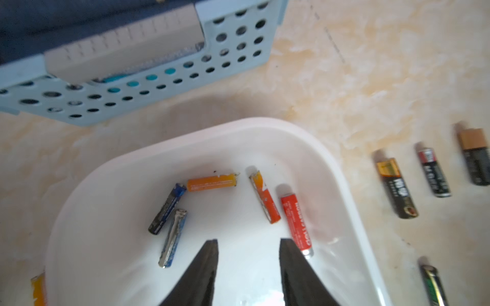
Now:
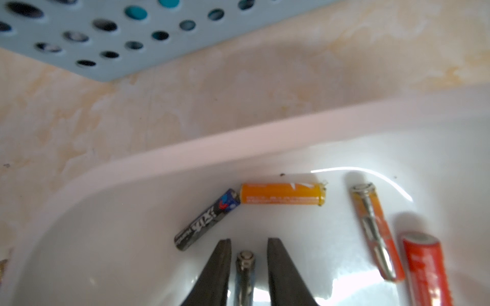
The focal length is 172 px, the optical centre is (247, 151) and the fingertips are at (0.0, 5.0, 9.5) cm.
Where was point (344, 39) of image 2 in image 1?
[238, 94]
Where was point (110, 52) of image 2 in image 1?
[93, 109]
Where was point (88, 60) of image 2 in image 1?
[77, 114]
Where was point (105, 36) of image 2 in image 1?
[92, 101]
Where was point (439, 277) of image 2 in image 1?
[294, 211]
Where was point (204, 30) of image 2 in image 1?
[154, 94]
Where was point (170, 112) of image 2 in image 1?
[134, 142]
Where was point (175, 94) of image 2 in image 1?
[138, 130]
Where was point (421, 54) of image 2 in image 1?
[276, 100]
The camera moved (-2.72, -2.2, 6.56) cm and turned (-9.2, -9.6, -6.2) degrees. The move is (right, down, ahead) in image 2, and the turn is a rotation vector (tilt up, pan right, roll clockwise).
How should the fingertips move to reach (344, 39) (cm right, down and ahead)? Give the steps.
In image 1: (238, 94)
Lens distortion: small
Without the rotation = (238, 94) rotated by (9.2, 9.6, 6.2) degrees = (276, 62)
Parallax in x = 276 - 344 = -68 px
Pixels from centre = 276 - 247 = 29 px
Depth = (focal length · move right - pixels from centre · move ahead) / parallax = (172 · (-2.72) - 29 · 6.56) / (-68) = (-467.84 - 190.24) / (-68) = -658.08 / (-68) = 9.7 cm
Right of the camera ≈ 5.4 cm
Down from the camera ≈ -5.9 cm
From the fingertips = (right, down, depth) - fingertips = (5.4, -5.9, 9.7) - (0.0, 5.0, 9.5) = (5.4, -10.9, 0.2) cm
If I closed now, would that point be between the fingertips? no
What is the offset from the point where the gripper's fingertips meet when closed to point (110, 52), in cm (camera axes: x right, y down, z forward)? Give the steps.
In image 1: (93, 109)
Lens distortion: small
Without the rotation = (93, 109) rotated by (9.2, 9.6, 6.2) degrees = (138, 71)
Parallax in x = 138 - 110 = 28 px
Pixels from centre = 138 - 247 = -109 px
Depth = (focal length · move right - pixels from centre · move ahead) / parallax = (172 · (-2.72) - (-109) · 6.56) / 28 = (-467.84 - (-715.04)) / 28 = 247.2 / 28 = 8.8 cm
Right of the camera ≈ -7.0 cm
Down from the camera ≈ -4.7 cm
From the fingertips = (right, down, depth) - fingertips = (-7.0, -4.7, 8.8) - (0.0, 5.0, 9.5) = (-7.0, -9.7, -0.7) cm
If I closed now, would that point be between the fingertips? no
